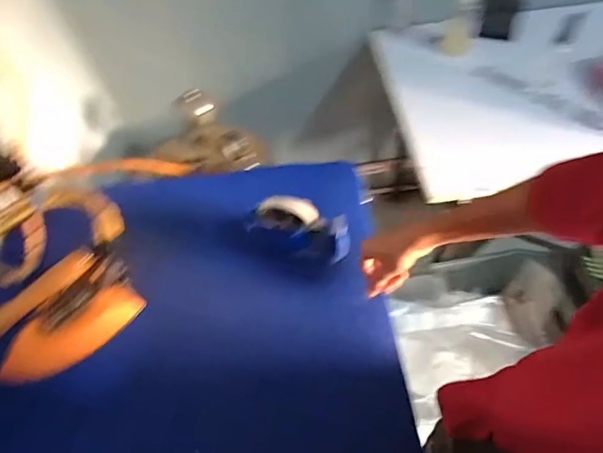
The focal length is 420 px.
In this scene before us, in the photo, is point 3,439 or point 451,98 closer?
point 3,439

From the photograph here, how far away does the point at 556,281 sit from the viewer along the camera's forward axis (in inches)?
41.79

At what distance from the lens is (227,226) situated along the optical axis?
69.5cm

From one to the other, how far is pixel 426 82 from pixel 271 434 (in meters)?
0.853

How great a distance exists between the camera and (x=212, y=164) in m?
1.110

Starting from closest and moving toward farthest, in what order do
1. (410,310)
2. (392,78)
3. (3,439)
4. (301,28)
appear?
1. (3,439)
2. (392,78)
3. (301,28)
4. (410,310)

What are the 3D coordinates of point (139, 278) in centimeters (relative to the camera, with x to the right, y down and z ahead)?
(-26.2, 8.5, 67.3)

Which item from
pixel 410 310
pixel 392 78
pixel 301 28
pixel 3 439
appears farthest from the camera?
pixel 410 310

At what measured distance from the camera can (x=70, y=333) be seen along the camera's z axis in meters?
0.619

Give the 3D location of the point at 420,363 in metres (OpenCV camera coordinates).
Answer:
(0.342, 0.393, 1.196)

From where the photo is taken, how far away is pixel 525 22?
1160mm

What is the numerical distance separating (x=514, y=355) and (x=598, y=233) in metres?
0.898

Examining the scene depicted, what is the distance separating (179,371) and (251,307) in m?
0.148

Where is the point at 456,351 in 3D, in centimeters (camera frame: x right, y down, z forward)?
(43.8, 35.4, 117.8)

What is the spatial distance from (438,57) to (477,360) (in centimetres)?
82.7

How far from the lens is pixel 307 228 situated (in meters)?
0.671

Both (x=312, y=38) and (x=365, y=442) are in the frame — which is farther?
(x=312, y=38)

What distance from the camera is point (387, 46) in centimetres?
103.0

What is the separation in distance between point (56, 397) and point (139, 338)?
0.132 metres

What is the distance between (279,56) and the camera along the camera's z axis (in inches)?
48.94

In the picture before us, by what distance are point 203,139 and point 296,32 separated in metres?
0.395

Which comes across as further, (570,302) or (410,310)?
(410,310)

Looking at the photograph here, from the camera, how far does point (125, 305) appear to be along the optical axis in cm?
65.4
